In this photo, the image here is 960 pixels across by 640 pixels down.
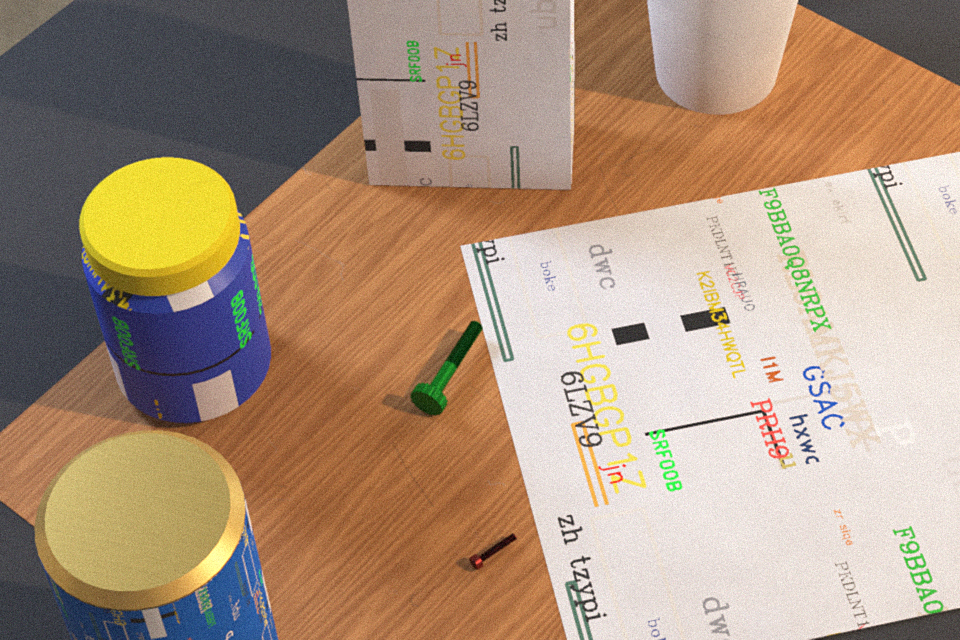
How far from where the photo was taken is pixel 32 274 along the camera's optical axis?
33.97 inches

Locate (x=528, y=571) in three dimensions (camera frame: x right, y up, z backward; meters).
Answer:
(0.018, -0.093, -0.766)

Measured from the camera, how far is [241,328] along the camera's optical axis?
0.780m

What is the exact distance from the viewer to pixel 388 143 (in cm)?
86.2

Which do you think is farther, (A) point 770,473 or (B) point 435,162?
(B) point 435,162

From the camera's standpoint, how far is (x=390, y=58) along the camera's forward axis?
822mm

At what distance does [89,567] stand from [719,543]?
250 mm

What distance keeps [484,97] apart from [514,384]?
0.118 metres

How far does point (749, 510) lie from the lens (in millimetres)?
778

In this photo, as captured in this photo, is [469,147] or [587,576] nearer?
[587,576]

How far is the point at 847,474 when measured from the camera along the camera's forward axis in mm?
786

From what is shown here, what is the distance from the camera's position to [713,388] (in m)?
0.813

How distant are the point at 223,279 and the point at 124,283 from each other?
36 mm

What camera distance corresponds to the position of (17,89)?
92.9 cm

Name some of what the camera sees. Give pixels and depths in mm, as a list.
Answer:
- bolt (491,551): 767 mm

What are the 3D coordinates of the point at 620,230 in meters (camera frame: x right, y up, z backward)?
(0.059, 0.037, -0.864)

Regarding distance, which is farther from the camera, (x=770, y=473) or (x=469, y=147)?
(x=469, y=147)

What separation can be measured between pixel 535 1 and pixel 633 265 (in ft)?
0.405
